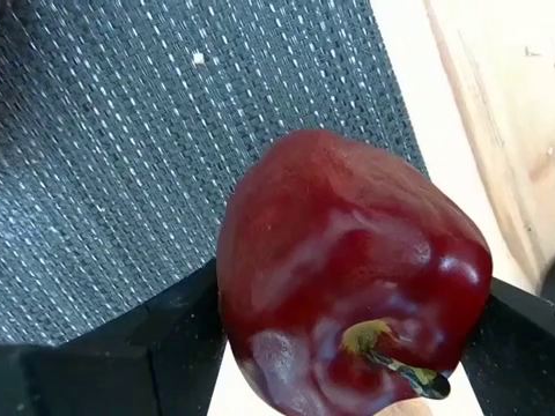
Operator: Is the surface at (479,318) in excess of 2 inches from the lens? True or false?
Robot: true
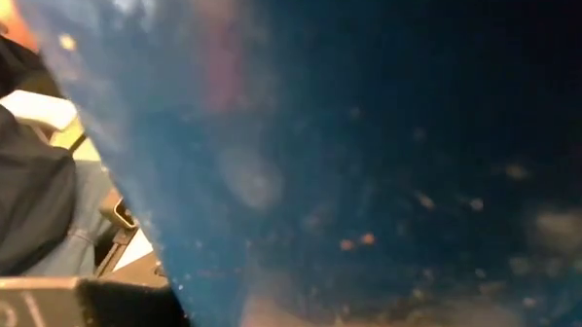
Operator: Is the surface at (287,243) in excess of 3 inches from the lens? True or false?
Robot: false
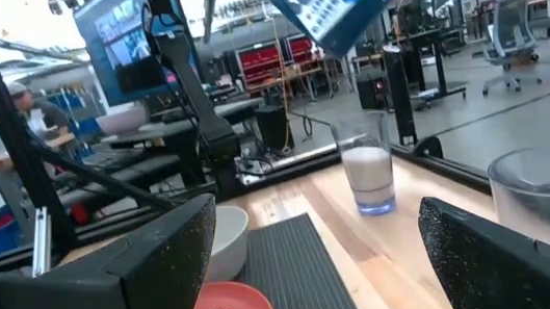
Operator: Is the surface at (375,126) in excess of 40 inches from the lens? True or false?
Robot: false
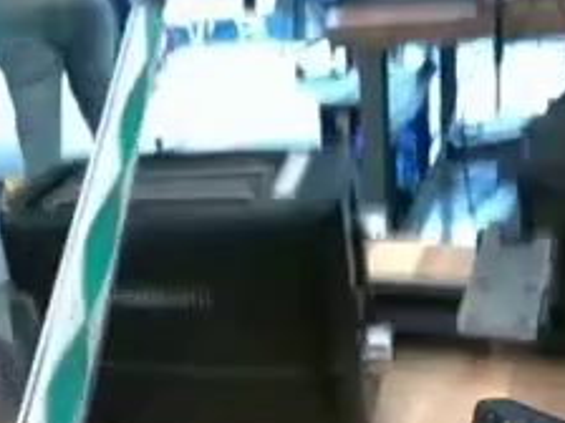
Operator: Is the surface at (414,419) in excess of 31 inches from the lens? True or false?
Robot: false
